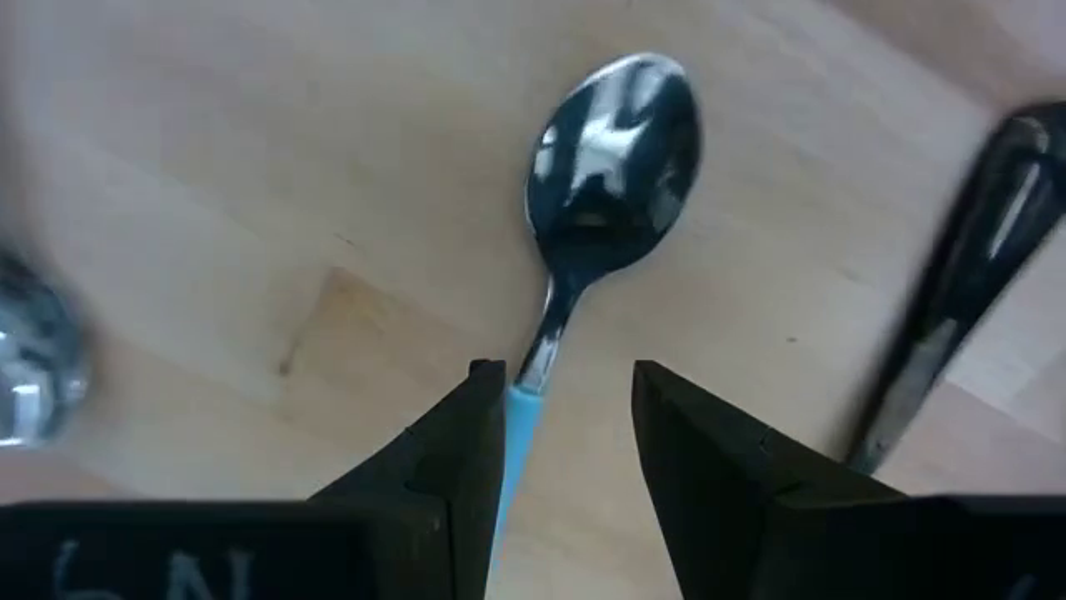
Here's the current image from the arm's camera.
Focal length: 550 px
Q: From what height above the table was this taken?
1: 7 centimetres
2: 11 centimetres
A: 2
